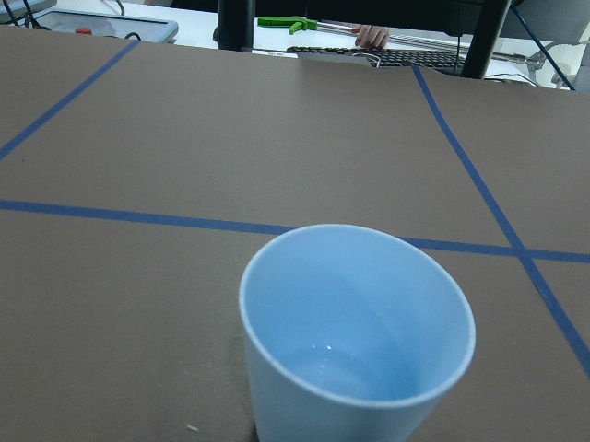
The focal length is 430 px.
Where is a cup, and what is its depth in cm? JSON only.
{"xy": [359, 327], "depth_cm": 19.1}
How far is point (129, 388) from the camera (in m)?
0.192
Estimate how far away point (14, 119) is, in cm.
38.2
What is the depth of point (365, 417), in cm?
11.0
